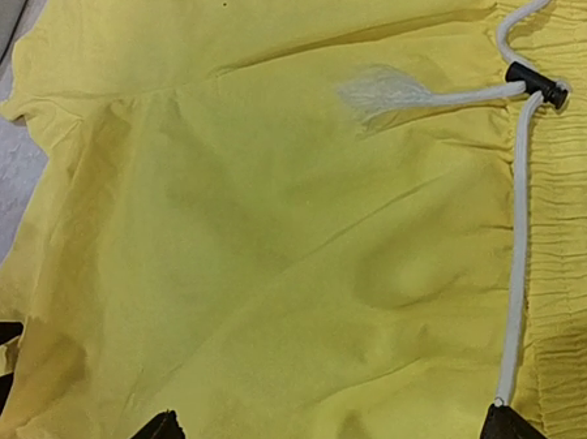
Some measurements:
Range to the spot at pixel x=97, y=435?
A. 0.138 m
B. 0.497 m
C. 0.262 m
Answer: C
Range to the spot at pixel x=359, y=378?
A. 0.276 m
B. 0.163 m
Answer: B
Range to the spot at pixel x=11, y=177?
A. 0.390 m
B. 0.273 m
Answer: A
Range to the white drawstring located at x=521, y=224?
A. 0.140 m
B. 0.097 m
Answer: A
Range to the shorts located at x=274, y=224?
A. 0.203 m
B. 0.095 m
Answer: A
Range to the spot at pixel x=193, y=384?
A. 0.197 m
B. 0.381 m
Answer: A
